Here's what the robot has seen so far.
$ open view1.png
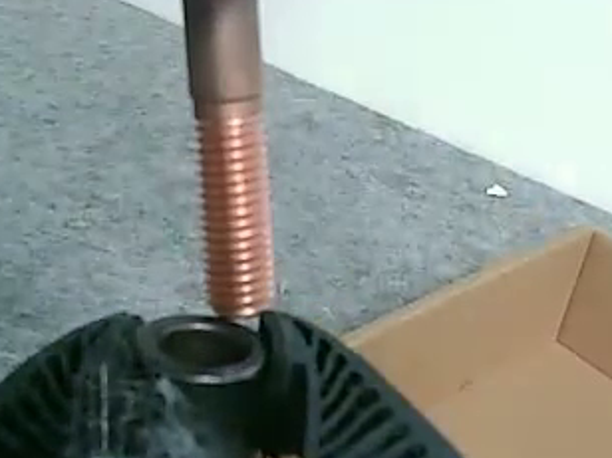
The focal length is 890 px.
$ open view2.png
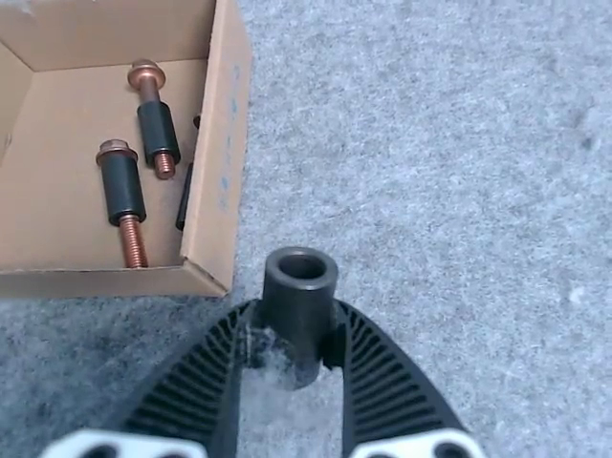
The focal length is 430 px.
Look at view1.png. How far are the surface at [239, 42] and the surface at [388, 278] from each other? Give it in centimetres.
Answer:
Somewhere around 27.0 cm.
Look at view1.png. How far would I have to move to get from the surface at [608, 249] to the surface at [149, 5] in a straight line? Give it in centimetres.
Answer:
They're about 36.7 cm apart.
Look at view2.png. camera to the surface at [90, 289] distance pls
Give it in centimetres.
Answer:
20.0 cm.
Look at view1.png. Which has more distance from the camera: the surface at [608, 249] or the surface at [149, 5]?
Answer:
The surface at [149, 5] is further.
